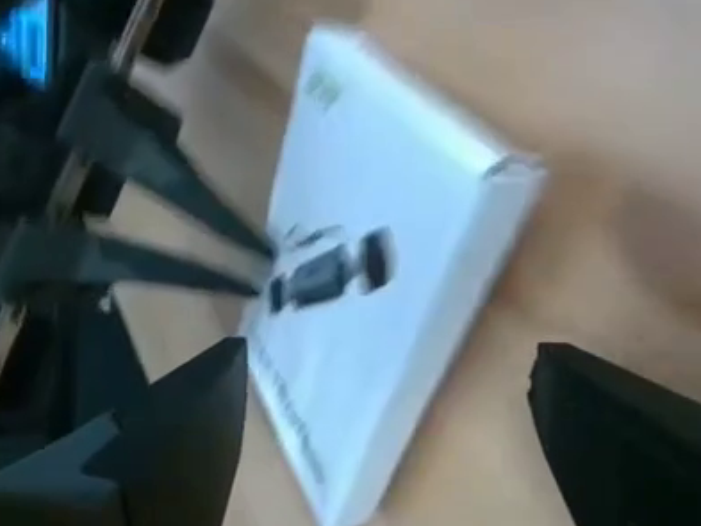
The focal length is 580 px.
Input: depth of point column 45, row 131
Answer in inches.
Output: 6.9 inches
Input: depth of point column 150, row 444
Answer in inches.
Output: 2.6 inches
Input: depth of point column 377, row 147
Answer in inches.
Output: 5.3 inches
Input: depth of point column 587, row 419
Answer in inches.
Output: 3.3 inches
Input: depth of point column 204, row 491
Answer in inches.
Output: 3.2 inches
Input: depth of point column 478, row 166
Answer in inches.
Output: 4.3 inches
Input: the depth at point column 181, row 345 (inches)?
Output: 11.9 inches
